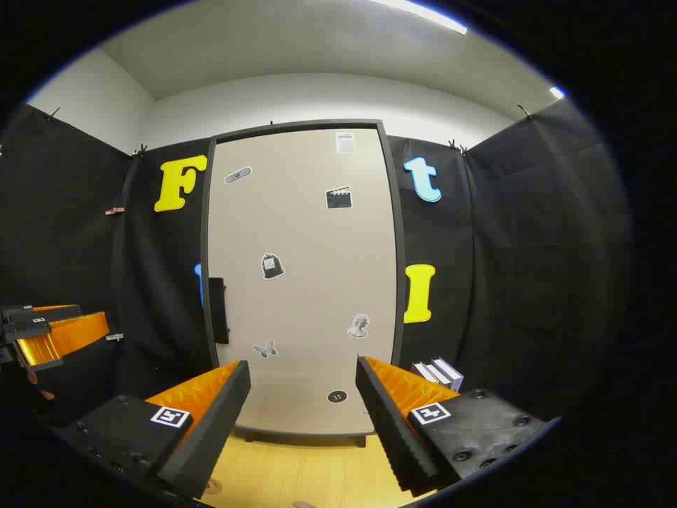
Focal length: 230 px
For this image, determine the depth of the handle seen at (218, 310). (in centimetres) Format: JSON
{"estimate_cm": 33.4}
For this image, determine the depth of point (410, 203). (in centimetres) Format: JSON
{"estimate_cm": 100.6}
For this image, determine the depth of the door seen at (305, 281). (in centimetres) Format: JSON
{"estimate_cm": 35.7}
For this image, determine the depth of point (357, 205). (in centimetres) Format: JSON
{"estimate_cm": 37.1}
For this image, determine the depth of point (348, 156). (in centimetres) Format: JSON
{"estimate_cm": 37.8}
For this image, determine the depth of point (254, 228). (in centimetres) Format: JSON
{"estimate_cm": 35.3}
